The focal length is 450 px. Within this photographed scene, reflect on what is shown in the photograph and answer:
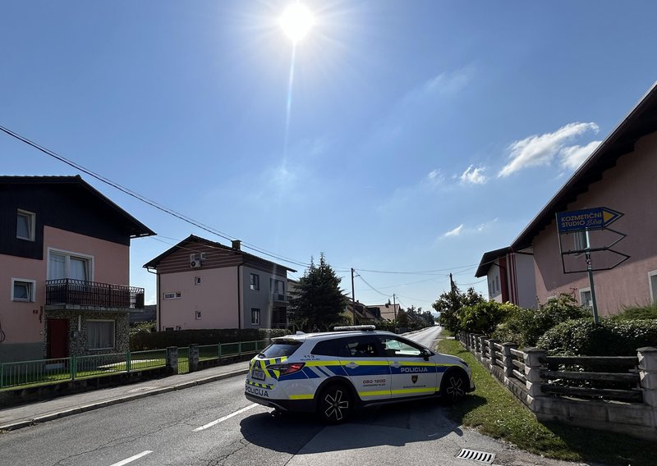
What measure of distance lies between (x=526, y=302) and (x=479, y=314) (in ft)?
24.2

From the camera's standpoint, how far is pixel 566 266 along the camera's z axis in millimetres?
14758

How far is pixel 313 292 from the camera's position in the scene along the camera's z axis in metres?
41.9

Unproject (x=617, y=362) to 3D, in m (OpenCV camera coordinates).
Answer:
(4.07, 1.82, 6.37)

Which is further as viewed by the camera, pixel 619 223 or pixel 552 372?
pixel 619 223

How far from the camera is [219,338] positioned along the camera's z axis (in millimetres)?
31953

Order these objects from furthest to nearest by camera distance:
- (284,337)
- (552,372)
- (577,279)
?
1. (577,279)
2. (284,337)
3. (552,372)

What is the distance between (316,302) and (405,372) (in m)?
33.4

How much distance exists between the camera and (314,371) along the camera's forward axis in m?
7.66

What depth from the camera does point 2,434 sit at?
860 cm

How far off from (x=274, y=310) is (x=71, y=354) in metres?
22.6

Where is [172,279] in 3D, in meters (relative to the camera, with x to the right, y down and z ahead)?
(-13.25, 3.95, 38.53)

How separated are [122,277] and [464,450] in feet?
75.1

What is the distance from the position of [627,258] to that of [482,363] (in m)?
6.46

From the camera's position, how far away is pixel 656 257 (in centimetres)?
922

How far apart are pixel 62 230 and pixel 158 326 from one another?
18.8 meters

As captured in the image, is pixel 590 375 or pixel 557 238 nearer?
pixel 590 375

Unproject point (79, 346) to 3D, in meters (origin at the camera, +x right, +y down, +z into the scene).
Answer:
(-11.68, 5.33, 21.20)

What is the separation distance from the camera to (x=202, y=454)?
6109mm

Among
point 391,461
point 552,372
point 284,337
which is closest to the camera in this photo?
point 391,461

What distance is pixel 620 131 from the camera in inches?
332

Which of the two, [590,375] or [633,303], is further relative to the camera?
[633,303]

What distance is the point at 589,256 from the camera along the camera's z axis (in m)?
8.18
